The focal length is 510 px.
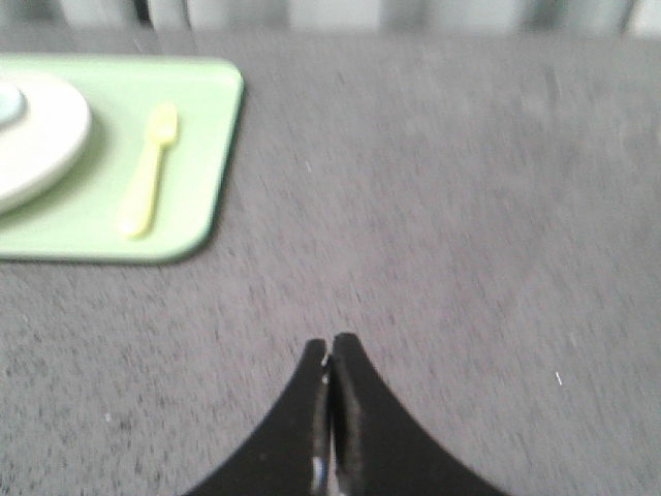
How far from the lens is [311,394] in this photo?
87 mm

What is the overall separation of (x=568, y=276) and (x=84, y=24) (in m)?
0.606

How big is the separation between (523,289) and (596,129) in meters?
0.231

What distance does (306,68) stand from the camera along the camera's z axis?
1.846 feet

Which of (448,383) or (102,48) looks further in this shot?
(102,48)

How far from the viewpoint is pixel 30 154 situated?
43.9 cm

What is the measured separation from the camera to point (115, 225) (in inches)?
15.10

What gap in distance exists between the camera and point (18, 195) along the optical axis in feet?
1.234

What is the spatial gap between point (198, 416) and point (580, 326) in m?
0.243

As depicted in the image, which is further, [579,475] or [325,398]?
[579,475]

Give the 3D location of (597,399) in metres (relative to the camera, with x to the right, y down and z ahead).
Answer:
(0.155, 0.094, 0.296)

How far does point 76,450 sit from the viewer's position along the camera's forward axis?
0.887 ft

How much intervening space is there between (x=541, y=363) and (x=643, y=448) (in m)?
0.066

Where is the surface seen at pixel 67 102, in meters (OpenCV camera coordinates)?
(-0.240, -0.123, 0.474)

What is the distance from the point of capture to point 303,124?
488 mm

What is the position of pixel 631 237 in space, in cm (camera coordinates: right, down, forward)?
(23.0, 0.1, 38.8)

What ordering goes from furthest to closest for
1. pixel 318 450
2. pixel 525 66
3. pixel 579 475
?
1. pixel 525 66
2. pixel 579 475
3. pixel 318 450

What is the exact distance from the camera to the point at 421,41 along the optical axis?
611mm

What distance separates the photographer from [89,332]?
12.64 inches

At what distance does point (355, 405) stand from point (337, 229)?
0.308 metres

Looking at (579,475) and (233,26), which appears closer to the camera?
(579,475)

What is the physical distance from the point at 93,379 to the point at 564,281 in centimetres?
31.1

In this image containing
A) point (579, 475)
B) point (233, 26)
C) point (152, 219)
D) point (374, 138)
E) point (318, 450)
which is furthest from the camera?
point (233, 26)
